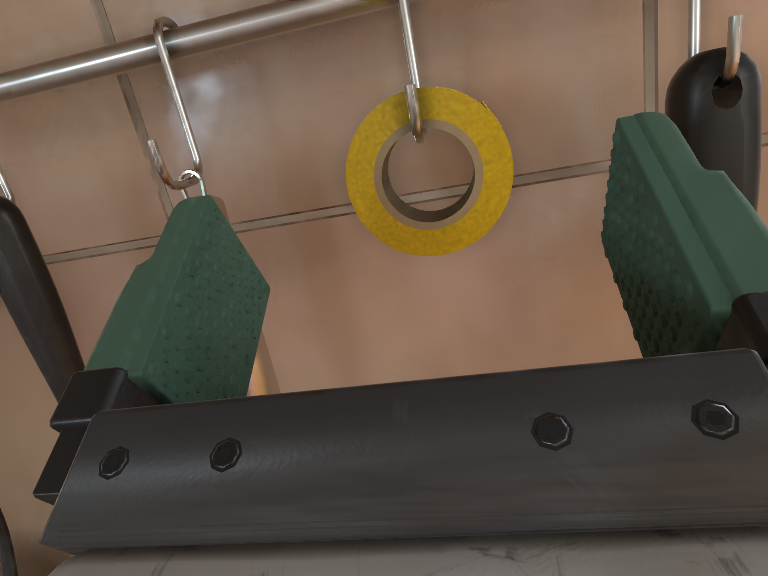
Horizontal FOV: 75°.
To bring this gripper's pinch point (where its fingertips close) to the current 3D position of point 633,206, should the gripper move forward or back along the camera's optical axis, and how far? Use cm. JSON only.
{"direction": "back", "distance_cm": 2.9}

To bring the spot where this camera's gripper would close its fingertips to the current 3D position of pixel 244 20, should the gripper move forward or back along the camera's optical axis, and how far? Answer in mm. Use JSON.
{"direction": "forward", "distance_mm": 70}

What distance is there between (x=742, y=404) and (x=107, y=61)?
248 millimetres

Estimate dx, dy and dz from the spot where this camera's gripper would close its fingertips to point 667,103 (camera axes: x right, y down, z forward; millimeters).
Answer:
(92, -46, 45)

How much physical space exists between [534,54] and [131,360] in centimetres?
21.2

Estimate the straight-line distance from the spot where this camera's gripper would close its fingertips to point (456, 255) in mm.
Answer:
140

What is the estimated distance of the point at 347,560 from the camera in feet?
0.19

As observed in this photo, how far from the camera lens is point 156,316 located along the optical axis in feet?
0.33

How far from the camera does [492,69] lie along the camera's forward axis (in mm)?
231

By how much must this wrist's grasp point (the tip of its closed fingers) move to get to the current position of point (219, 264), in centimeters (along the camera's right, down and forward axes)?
(-4.8, 1.2, -0.6)

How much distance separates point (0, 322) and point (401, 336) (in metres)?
0.26

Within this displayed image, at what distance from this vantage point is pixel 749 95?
161mm

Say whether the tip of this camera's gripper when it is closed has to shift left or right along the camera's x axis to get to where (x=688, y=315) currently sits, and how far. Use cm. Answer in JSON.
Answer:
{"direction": "right", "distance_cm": 4.1}

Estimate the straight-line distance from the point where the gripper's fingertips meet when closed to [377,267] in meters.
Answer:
0.15

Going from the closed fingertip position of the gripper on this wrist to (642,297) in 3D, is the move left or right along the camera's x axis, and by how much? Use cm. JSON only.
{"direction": "right", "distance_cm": 4.6}

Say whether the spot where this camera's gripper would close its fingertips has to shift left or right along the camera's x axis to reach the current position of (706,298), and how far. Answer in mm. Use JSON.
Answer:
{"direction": "right", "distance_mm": 41}

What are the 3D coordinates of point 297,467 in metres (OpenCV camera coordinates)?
(-0.011, 0.023, 0.065)

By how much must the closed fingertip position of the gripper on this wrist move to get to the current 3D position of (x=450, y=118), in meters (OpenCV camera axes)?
(0.016, -0.042, 0.048)

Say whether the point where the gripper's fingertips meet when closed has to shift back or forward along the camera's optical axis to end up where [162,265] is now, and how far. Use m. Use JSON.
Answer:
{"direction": "back", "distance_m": 0.020}

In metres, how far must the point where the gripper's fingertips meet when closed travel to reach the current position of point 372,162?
0.07
